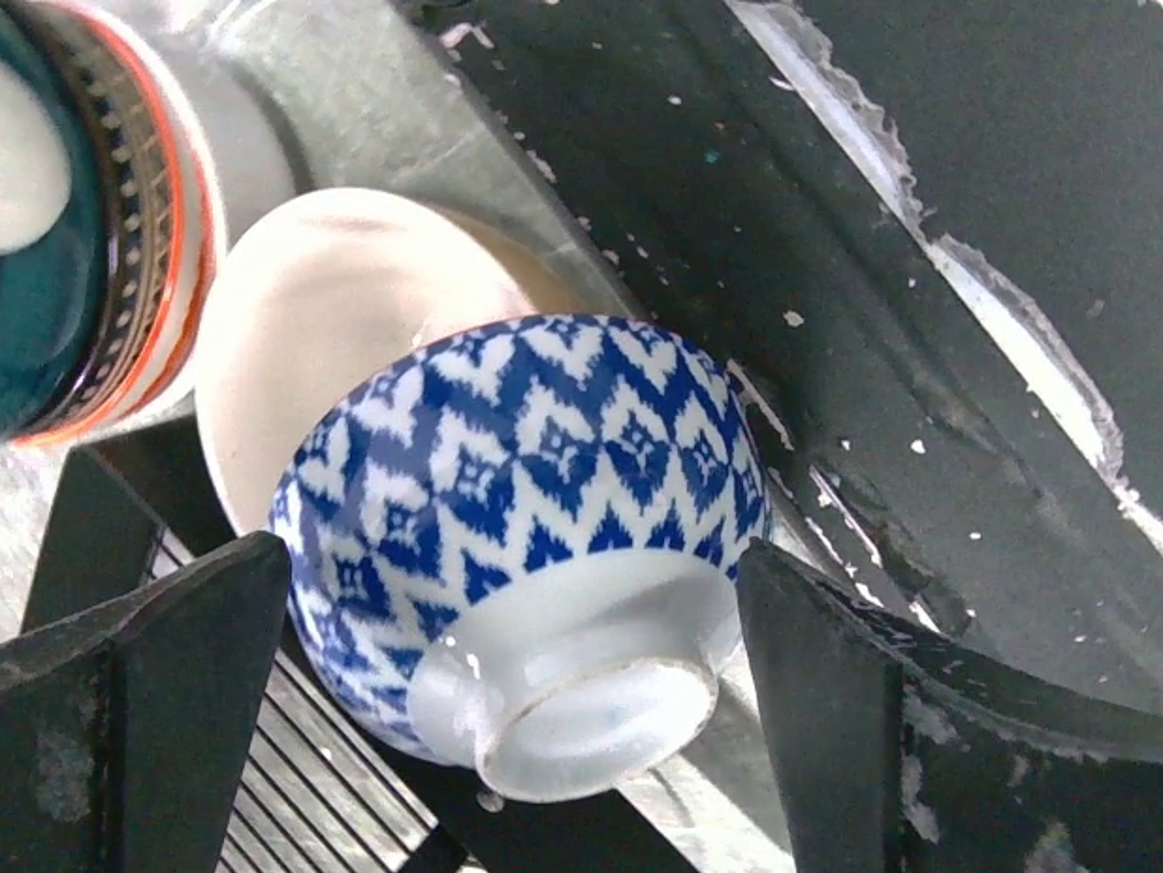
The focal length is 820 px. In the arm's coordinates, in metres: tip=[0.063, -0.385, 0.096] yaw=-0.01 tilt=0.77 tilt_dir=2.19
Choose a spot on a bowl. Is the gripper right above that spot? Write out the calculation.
Bowl: at (518, 503)
Going straight down, the gripper lands at: (508, 551)
Gap right in the picture ≈ 0.005 m
Gap up in the picture ≈ 0.012 m
Picture right, in the arm's axes = (cos(yaw), sin(yaw)) = (cos(-0.01), sin(-0.01)) = (1.000, -0.010)
Picture up, in the arm's axes = (-sin(yaw), cos(yaw)) = (0.010, 1.000)
Move = gap right × picture right + gap up × picture up = 0.005 × (1.000, -0.010) + 0.012 × (0.010, 1.000) = (0.005, 0.012) m
Goal = tip + move = (0.063, -0.385) + (0.005, 0.012) = (0.068, -0.373) m
Length of the move = √(0.005² + 0.012²) = 0.013 m
Lined up (within 0.02 m)? 0.013 < 0.02, so yes
